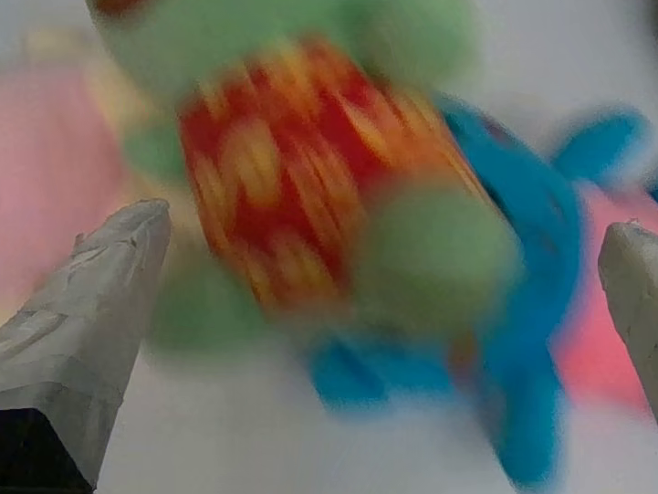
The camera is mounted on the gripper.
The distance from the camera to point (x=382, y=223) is 15.0 centimeters.
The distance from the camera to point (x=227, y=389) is 25.4 centimeters.
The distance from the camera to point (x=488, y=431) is 26.0 centimeters.
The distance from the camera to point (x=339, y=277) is 16.1 centimeters.
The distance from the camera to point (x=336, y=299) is 16.5 centimeters.
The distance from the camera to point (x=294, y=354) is 26.4 centimeters.
